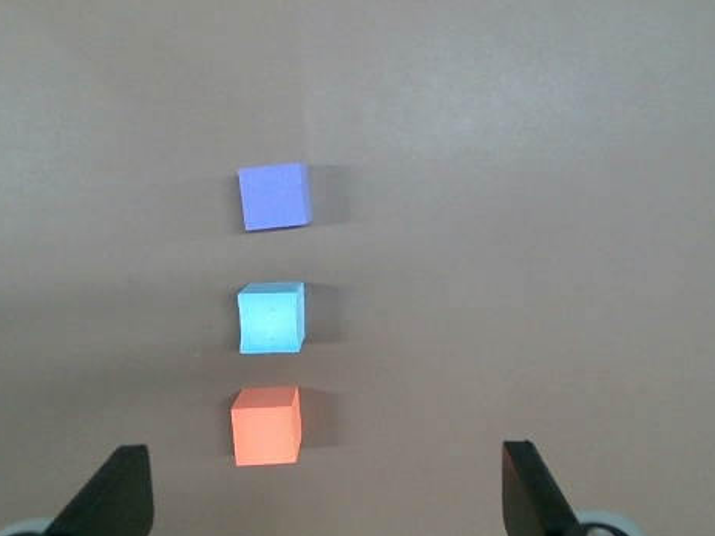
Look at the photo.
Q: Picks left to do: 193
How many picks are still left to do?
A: There are 193 picks left to do.
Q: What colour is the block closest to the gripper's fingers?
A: The block closest to the gripper's fingers is orange.
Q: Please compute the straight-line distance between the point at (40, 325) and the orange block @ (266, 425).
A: Roughly 28.1 cm.
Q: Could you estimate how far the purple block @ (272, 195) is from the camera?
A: Somewhere near 57.5 cm.
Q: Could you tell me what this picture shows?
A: Three coloured blocks sit in a line on a plain surface, with two dark gripper fingers reaching in from the bottom edge.
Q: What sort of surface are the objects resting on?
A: A plain, flat greyish-brown surface.
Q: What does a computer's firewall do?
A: A firewall monitors network traffic and blocks connections that aren't allowed.
